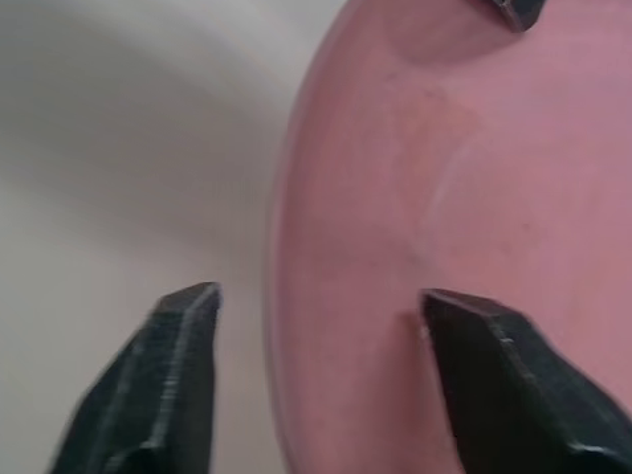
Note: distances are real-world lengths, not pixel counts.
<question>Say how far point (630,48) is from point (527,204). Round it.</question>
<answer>2 inches</answer>
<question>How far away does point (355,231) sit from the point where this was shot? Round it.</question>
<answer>4 inches</answer>
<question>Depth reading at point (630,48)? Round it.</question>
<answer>6 inches</answer>
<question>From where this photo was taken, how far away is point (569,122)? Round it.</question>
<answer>5 inches</answer>
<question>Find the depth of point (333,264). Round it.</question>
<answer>4 inches</answer>
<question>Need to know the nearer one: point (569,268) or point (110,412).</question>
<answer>point (110,412)</answer>
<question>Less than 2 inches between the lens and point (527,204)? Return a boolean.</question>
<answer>false</answer>
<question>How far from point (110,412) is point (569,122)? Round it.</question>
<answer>5 inches</answer>
